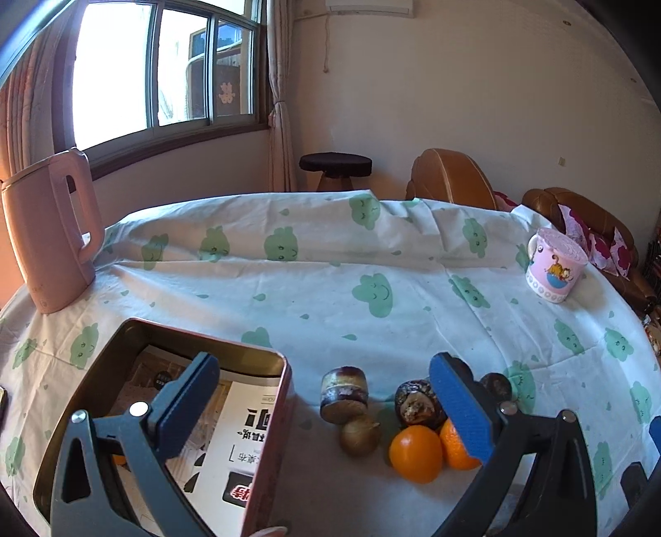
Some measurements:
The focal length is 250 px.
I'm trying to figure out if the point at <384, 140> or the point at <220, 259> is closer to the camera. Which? the point at <220, 259>
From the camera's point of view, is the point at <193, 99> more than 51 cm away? yes
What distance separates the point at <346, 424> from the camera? about 14.1 cm
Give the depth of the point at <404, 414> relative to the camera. about 14.5 cm
